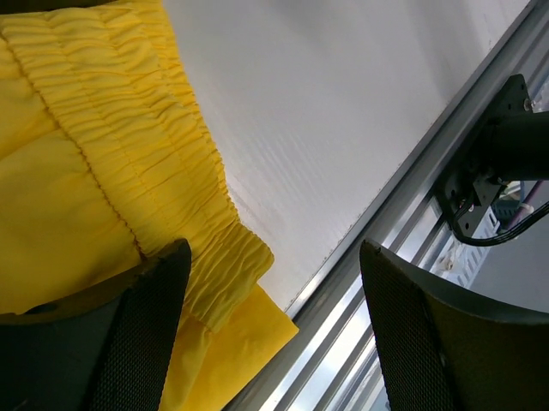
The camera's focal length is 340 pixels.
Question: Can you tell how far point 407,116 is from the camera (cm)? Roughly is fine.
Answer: 27 centimetres

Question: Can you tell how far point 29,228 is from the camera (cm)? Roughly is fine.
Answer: 11 centimetres

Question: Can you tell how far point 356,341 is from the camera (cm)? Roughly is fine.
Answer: 25 centimetres

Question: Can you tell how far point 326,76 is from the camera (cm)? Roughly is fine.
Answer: 22 centimetres

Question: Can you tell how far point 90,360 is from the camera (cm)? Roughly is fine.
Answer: 7 centimetres

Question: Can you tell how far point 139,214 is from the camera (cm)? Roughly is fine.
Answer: 13 centimetres

